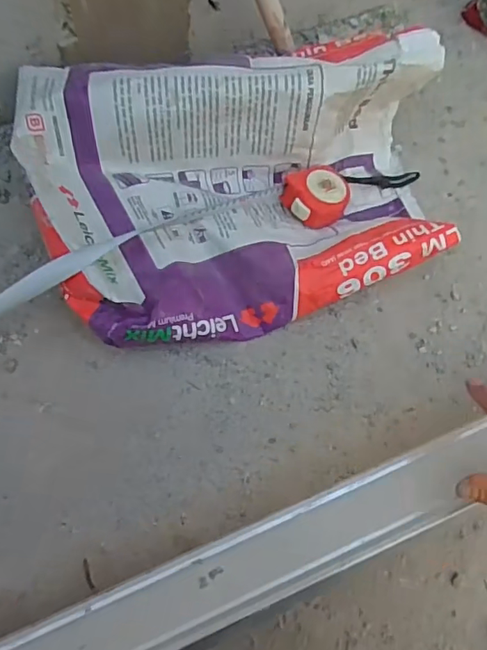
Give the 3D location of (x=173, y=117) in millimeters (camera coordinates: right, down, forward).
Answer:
(-81, -238, 602)

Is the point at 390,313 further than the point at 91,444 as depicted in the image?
Yes

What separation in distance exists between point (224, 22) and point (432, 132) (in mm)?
334

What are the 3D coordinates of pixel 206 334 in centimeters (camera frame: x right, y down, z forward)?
(-4.3, 1.2, 58.9)

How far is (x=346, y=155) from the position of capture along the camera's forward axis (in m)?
0.706

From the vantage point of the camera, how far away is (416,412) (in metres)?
0.591

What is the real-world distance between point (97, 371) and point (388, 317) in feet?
1.201

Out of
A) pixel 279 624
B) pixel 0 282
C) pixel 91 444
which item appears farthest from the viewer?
pixel 0 282

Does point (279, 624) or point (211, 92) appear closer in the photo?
point (279, 624)

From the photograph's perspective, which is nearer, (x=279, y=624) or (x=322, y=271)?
(x=279, y=624)

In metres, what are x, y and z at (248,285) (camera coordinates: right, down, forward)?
(0.006, -0.046, 0.606)

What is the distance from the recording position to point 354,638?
1.630 ft

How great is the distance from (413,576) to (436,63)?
0.593 m

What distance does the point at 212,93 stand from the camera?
59.2 centimetres

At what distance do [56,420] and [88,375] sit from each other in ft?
0.204

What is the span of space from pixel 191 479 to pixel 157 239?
0.907ft

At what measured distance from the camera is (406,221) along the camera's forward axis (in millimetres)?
631

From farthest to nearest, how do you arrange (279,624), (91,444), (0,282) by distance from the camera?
(0,282) → (91,444) → (279,624)

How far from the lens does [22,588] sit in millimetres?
513

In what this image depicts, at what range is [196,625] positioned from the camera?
40.3cm

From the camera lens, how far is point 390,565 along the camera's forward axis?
1.730 feet

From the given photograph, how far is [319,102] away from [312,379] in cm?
32.7

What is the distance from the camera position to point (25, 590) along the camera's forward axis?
1.683 ft
